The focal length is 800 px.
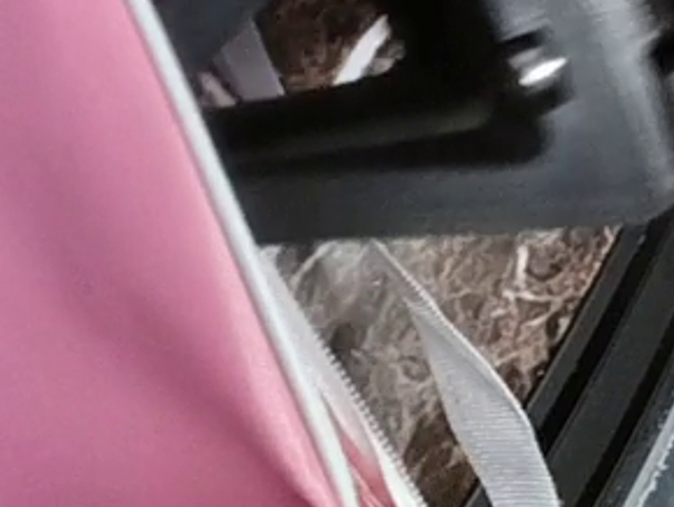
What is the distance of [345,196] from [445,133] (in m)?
0.014

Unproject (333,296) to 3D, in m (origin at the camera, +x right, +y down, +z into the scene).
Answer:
(-0.001, 0.010, 0.184)

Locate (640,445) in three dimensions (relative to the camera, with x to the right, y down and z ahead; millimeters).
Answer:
(96, 63, 239)

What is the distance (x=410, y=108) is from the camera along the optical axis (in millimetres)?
96

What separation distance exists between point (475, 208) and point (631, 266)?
6.44 inches

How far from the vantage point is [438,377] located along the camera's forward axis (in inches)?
7.41

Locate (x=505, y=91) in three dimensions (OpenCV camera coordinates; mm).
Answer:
(19, -18, 88)

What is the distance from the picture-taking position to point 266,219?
0.327 feet

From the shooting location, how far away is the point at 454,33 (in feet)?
0.292

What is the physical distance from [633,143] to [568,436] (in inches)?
6.03

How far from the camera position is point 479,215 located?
0.095m

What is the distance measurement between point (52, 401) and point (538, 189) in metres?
0.075

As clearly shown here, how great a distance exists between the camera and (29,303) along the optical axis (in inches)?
4.41

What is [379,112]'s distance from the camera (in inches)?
3.83

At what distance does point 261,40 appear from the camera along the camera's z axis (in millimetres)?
175

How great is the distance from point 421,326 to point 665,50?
0.107 meters

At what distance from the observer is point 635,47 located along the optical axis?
83mm
